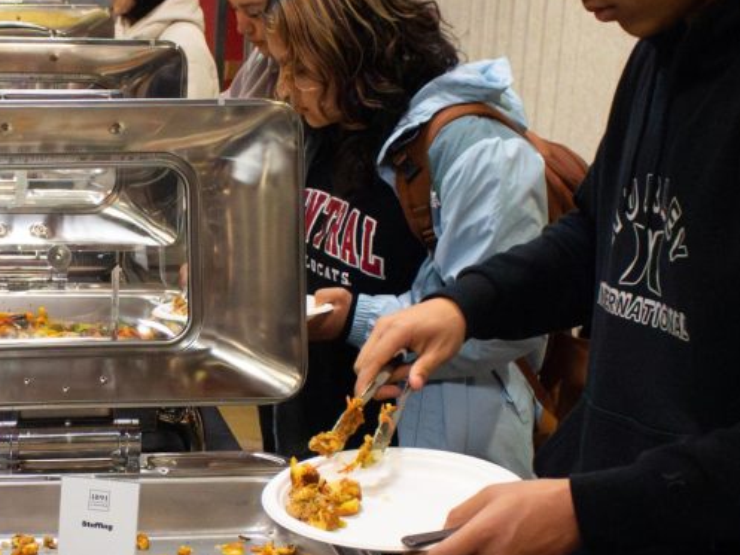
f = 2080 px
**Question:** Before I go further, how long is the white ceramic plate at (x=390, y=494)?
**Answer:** approx. 0.9 ft

